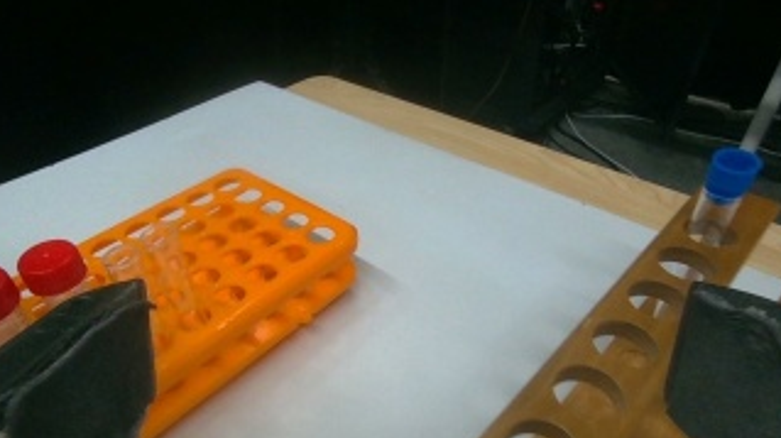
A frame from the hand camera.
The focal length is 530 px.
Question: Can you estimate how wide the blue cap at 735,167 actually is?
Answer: 1.6 centimetres.

